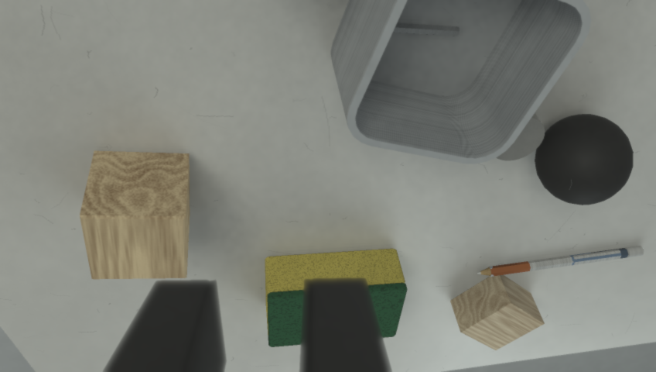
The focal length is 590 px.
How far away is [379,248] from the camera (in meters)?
0.45

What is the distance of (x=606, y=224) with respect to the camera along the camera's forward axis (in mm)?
469

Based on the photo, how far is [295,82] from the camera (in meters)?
0.34

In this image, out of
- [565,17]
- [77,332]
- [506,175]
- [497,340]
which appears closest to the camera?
[565,17]

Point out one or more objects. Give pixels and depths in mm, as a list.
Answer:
- block (496, 311): 478 mm
- ball (584, 159): 345 mm
- bin (452, 74): 344 mm
- cube (137, 215): 320 mm
- sponge (330, 265): 437 mm
- pencil (563, 261): 486 mm

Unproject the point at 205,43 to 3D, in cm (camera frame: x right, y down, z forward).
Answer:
(-6.5, -7.5, 31.3)

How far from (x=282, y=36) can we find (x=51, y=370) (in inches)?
14.76

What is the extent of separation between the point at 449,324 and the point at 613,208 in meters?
0.18

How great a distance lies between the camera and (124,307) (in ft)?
1.52

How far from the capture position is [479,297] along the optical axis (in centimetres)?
49.6

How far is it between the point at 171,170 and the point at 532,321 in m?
0.33

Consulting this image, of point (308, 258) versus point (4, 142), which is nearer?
point (4, 142)

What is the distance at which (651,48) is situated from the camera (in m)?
0.35

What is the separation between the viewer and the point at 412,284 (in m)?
0.49

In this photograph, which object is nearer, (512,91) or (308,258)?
(512,91)

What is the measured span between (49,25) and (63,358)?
31.6 centimetres

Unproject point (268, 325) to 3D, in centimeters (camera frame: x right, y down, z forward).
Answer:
(-4.4, 10.2, 43.7)

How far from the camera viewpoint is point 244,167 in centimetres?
37.8
